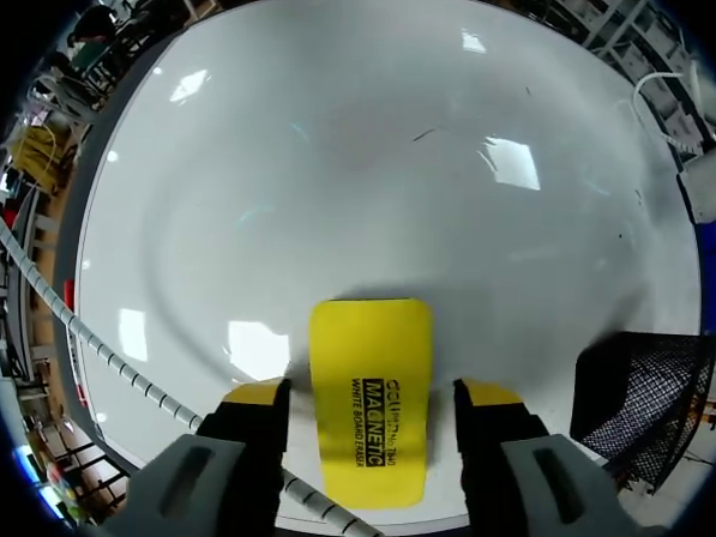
1. Need depth of the surface at (367, 198) from the camera. Roughly is fine. Answer in a sentence.
It's roughly 13 cm from the lens.
2. ok so the surface at (300, 64) and the surface at (379, 448), which one is further away from the camera in this shot
Answer in a sentence.
It would be the surface at (300, 64).
3. Estimate the distance from the camera to the surface at (416, 198). Roughly is fine. Tell me briefly.
13 cm.
4. The surface at (438, 281) — depth? Roughly is fine. Answer in a sentence.
The surface at (438, 281) sits about 12 cm away.
